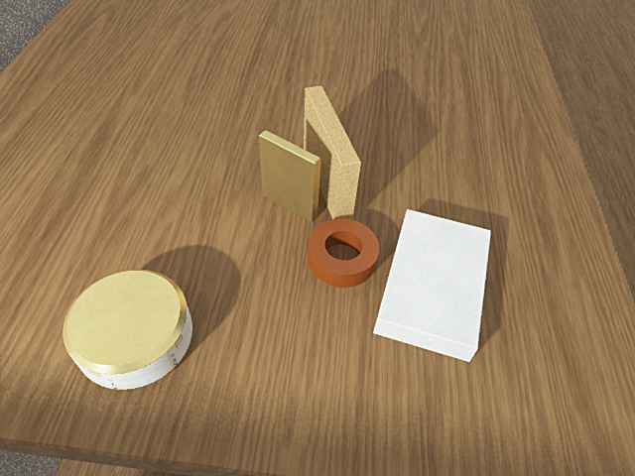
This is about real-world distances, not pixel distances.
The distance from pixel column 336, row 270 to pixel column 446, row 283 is 89 mm.
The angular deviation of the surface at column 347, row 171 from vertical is 0°.
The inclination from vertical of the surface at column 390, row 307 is 90°.
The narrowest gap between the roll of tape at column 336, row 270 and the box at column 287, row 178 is 18 mm.
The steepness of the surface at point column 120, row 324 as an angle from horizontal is 0°.
